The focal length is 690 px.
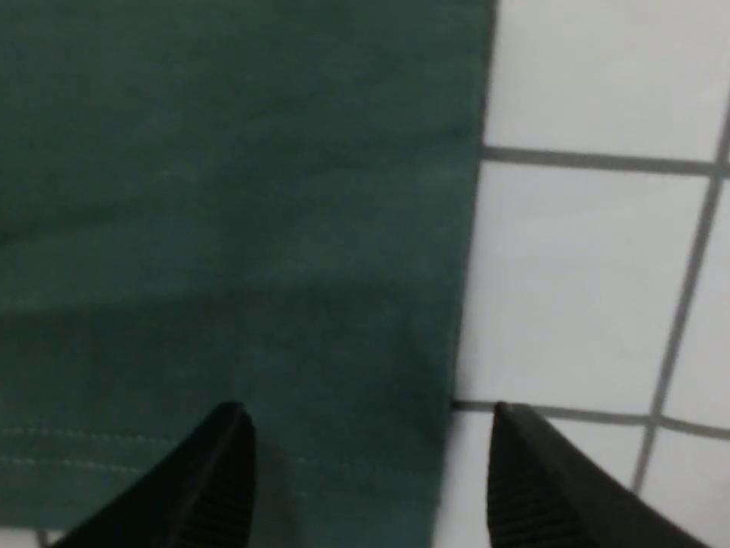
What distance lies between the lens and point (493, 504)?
115mm

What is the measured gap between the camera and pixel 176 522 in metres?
0.078

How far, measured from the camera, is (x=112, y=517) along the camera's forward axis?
7.9 cm

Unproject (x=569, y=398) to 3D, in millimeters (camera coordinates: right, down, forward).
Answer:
(44, 27, 149)

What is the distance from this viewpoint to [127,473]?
0.147 m

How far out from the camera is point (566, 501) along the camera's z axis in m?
0.084

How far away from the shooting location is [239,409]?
0.110m

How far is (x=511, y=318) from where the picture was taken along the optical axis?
14.2 centimetres

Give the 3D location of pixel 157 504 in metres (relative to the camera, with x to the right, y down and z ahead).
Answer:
(-0.025, 0.028, 0.082)

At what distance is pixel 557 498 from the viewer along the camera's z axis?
0.282 feet

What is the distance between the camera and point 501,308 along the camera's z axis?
0.141 m
